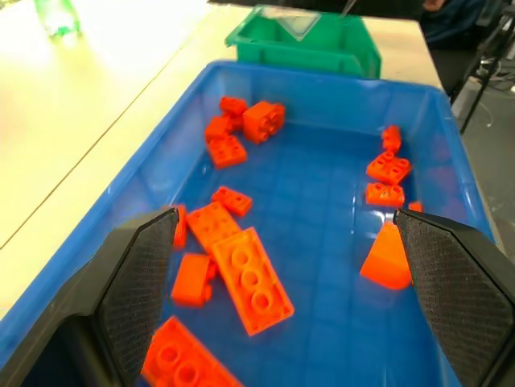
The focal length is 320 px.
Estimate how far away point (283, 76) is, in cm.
32.1
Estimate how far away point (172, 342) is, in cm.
18.1
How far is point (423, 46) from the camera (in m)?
0.530
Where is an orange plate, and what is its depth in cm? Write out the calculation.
Location: (261, 301)
Opposite edges: (229, 237), (273, 325)
Span in pixels = sqrt((273 - 229)^2 + (325 - 237)^2) = 98 px
Physical span: about 6.1 cm
Depth = focal length * physical span / span in pixels = 320 * 6.1 / 98 = 19.9 cm
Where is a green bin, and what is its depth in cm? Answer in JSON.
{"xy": [339, 44], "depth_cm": 41.2}
